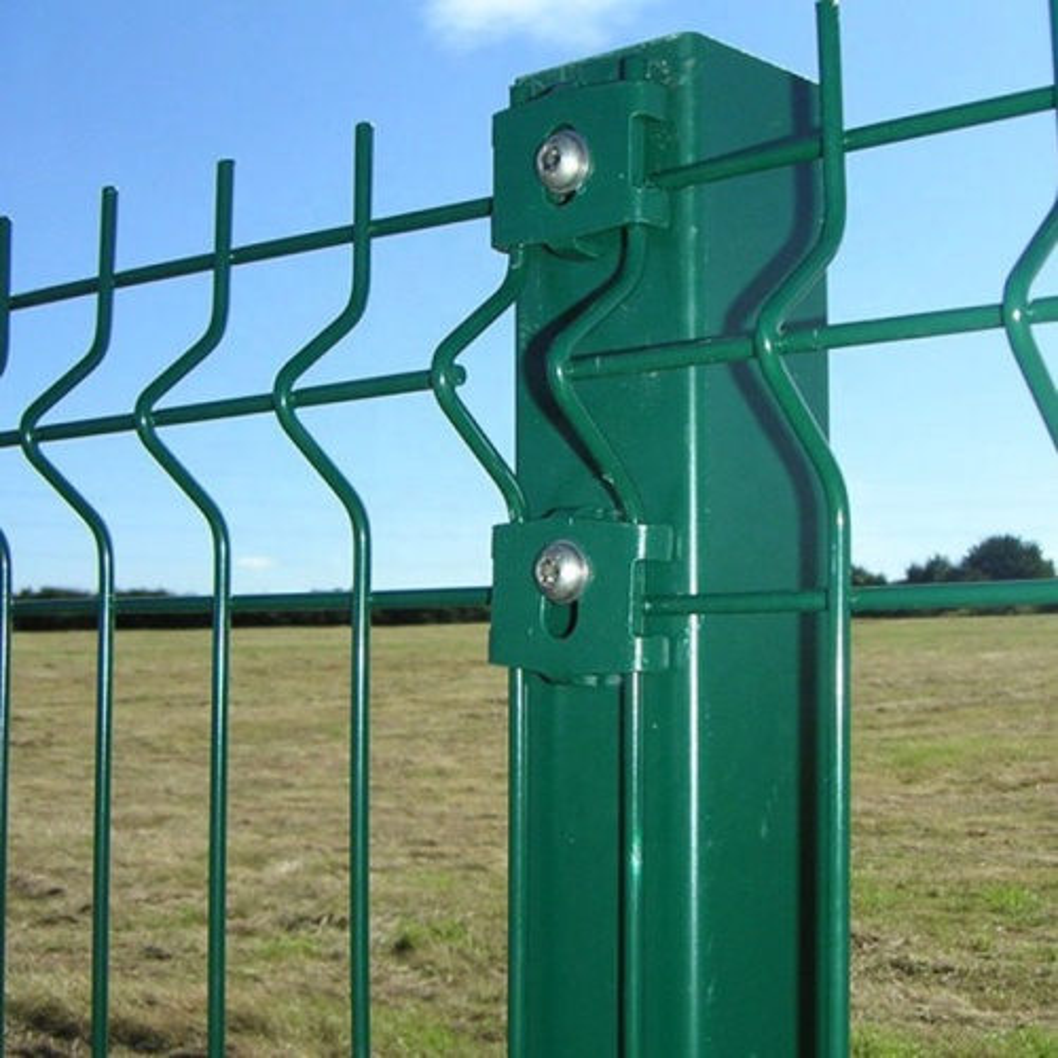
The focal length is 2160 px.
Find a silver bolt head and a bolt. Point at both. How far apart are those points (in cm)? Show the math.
Silver bolt head: at (561, 572), depth ≈ 53.1 cm
Bolt: at (563, 161), depth ≈ 55.0 cm
Offset across the image ≈ 10.4 cm
Depth offset = 55.0 - 53.1 = 1.9 cm
Straight-line distance = √(offset across the image² + depth offset²) = √(10.4² + 1.9²) = 10.6 cm
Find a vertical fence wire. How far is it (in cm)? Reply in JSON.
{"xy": [102, 614], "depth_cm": 69.9}
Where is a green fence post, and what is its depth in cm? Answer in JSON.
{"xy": [661, 570], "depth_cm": 53.3}
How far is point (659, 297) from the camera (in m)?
0.548
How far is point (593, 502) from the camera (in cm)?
55.6
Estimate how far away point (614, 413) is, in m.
0.557
